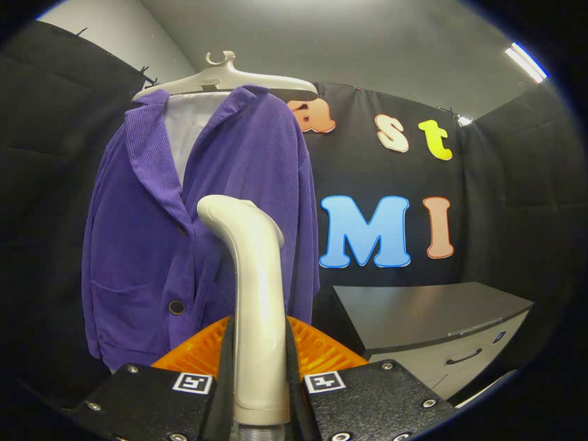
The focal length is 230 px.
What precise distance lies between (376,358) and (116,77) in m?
1.543

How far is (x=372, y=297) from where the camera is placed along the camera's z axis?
18.44 inches

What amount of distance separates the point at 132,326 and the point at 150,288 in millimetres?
92

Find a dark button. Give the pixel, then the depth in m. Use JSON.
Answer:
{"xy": [177, 306], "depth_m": 0.239}

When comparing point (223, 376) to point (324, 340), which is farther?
point (324, 340)

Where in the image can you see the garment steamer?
[254,295]

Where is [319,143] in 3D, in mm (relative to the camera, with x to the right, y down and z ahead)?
(114, -363, 896)

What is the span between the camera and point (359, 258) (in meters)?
0.810

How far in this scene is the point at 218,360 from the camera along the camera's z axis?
0.077 metres

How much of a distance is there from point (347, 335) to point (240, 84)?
0.548m

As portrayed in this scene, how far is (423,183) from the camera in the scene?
2.848ft

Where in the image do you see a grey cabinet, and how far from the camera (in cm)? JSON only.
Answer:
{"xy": [431, 321], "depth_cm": 32.6}

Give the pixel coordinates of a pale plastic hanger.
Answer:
(223,80)

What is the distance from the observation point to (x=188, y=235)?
25.8 centimetres

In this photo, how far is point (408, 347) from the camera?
25.7cm

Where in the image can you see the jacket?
[196,224]

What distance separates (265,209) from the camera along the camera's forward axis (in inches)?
11.54

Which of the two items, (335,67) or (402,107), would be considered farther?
(335,67)

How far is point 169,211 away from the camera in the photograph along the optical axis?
0.814 feet

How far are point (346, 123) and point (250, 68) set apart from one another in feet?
7.938

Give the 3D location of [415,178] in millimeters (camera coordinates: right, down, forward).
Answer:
(534, -203, 872)

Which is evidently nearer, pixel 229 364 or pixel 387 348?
pixel 229 364
